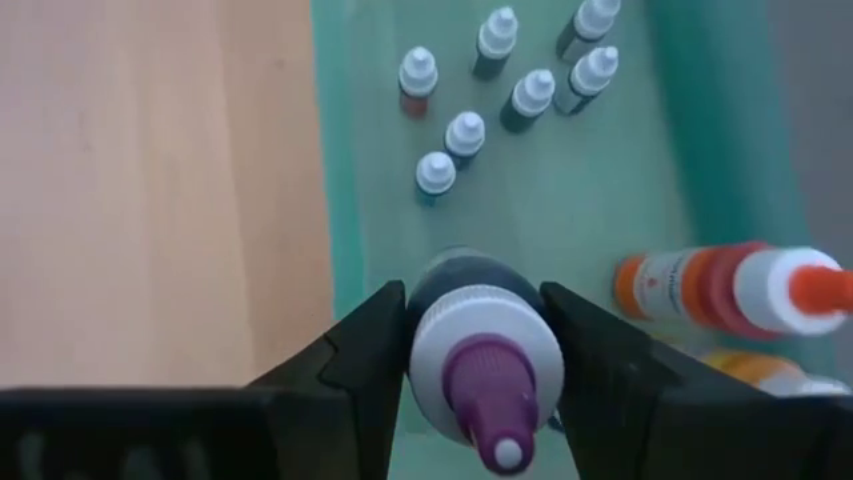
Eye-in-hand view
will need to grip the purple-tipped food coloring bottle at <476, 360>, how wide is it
2.7 cm

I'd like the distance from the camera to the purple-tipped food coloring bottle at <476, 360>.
6.7 cm

